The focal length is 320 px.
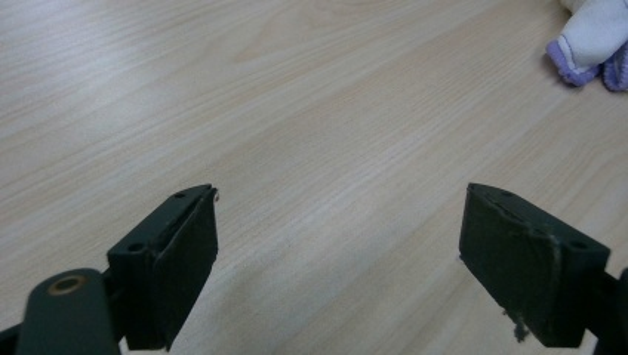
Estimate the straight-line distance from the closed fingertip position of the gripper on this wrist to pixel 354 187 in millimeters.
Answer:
28

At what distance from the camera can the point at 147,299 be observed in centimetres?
6.3

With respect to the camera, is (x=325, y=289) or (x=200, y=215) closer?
(x=200, y=215)

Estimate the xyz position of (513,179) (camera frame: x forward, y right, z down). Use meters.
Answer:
(0.146, 0.092, 0.001)

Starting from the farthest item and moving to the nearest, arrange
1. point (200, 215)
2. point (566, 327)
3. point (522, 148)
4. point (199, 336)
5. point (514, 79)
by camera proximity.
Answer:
1. point (514, 79)
2. point (522, 148)
3. point (199, 336)
4. point (200, 215)
5. point (566, 327)

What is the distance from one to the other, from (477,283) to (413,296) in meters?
0.026

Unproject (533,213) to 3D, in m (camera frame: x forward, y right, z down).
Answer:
(0.073, 0.051, 0.008)

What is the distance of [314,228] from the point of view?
0.421 ft

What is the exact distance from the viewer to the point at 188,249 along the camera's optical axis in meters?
0.076

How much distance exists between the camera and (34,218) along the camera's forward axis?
0.124 metres

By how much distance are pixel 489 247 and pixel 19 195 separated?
0.170 meters

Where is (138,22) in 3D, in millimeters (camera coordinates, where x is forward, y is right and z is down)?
(195, -107, -94)

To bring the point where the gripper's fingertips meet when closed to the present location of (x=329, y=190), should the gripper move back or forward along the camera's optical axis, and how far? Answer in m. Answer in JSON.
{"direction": "forward", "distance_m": 0.026}

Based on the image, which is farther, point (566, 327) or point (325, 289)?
point (325, 289)

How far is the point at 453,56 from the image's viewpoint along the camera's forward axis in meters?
0.193

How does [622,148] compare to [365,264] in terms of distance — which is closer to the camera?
[365,264]

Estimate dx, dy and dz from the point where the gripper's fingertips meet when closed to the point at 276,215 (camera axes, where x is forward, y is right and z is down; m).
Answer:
(0.018, -0.025, 0.009)

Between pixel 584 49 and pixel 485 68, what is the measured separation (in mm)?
56

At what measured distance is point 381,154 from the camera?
0.493 ft

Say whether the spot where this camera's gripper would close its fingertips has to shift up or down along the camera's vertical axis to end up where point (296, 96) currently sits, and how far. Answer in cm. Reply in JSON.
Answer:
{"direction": "up", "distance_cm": 4.8}

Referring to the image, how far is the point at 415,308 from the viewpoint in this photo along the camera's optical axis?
11.3 centimetres

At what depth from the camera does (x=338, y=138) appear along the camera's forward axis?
0.505 feet

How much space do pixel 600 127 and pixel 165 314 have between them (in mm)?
215

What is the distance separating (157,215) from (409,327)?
8.9cm

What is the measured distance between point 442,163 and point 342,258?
0.220 ft

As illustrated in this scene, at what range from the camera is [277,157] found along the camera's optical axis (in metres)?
0.146

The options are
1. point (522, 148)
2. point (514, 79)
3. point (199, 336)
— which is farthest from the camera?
point (514, 79)
